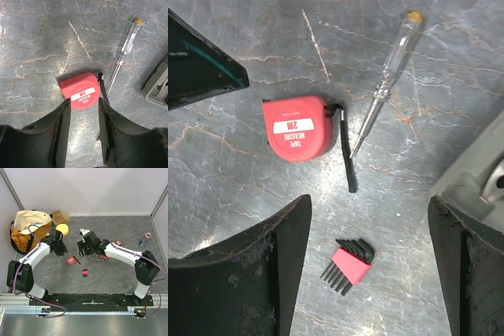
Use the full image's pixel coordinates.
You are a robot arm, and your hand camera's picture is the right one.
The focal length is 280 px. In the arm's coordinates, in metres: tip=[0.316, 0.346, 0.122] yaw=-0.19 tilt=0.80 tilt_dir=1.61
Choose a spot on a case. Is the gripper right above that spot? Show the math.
Case: pixel (464, 178)
Where the gripper would land: (396, 175)
Offset right in the picture ≈ 0.058 m
Offset up in the picture ≈ 0.001 m
Picture right, in the arm's axes = (cos(yaw), sin(yaw)) = (cos(-0.19), sin(-0.19)) = (0.982, -0.189)
Picture up, in the arm's axes = (-sin(yaw), cos(yaw)) = (0.189, 0.982)
Move = offset right · picture right + offset up · picture up = 0.058 · (0.982, -0.189) + 0.001 · (0.189, 0.982) = (0.057, -0.010) m
New position = tip + move = (0.316, 0.346) + (0.057, -0.010) = (0.373, 0.336) m
Length of the move = √(0.057² + (-0.010)²) = 0.058 m
Lined up (within 0.02 m)? 0.058 ≥ 0.02, so no
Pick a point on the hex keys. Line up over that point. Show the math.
Hex keys: pixel (348, 262)
Where the gripper would land: (396, 175)
Offset right in the picture ≈ -0.046 m
Offset up in the picture ≈ -0.088 m
Picture right, in the arm's axes = (cos(yaw), sin(yaw)) = (cos(-0.19), sin(-0.19)) = (0.982, -0.189)
Picture up, in the arm's axes = (-sin(yaw), cos(yaw)) = (0.189, 0.982)
Move = offset right · picture right + offset up · picture up = -0.046 · (0.982, -0.189) + (-0.088) · (0.189, 0.982) = (-0.062, -0.078) m
New position = tip + move = (0.316, 0.346) + (-0.062, -0.078) = (0.254, 0.268) m
Length of the move = √((-0.062)² + (-0.078)²) = 0.100 m
Lined up to begin with (within 0.02 m)? 0.100 ≥ 0.02, so no
